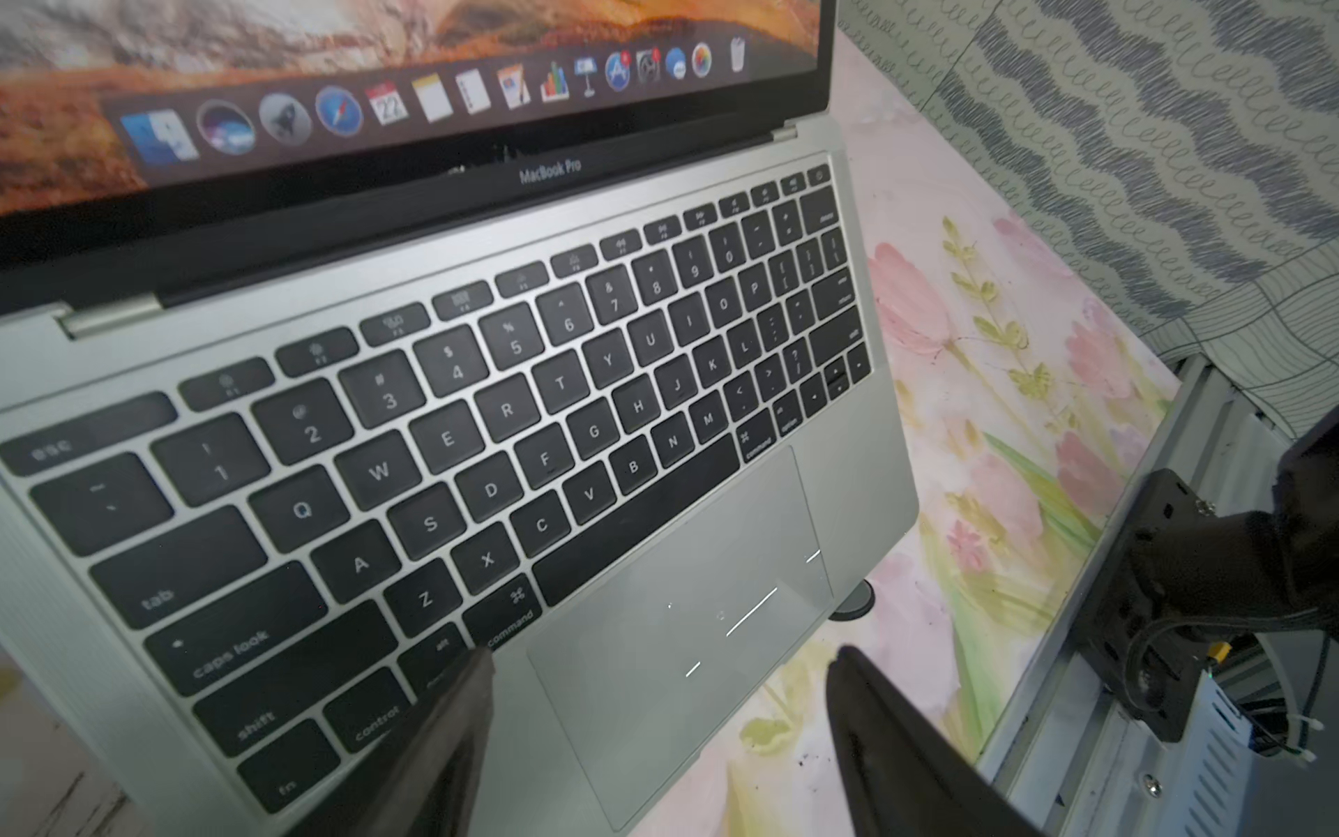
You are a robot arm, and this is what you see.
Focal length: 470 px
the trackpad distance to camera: 183 mm
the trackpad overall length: 135 mm
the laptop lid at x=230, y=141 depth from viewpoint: 106 mm
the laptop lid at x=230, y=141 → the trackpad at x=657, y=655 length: 191 mm
